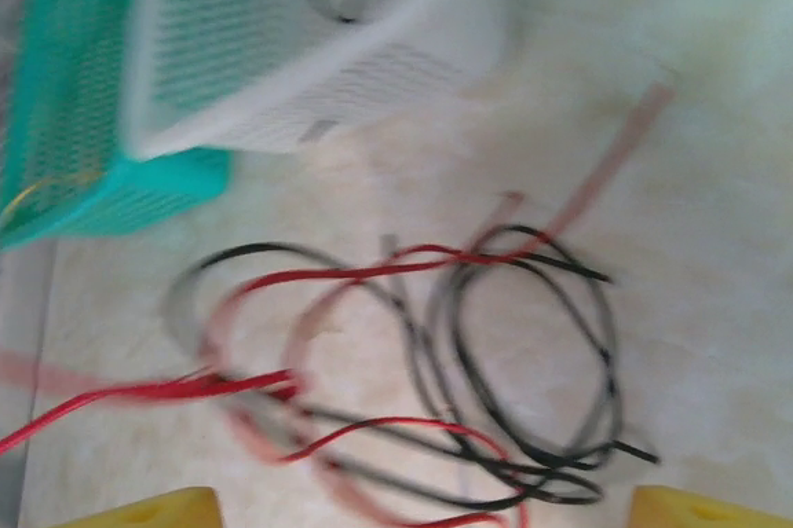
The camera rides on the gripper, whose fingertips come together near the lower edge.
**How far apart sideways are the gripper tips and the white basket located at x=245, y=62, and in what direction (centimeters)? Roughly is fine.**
left by 13cm

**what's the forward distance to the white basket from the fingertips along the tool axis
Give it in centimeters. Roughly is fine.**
37cm

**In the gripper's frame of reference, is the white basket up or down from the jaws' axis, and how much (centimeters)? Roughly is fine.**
up by 6cm

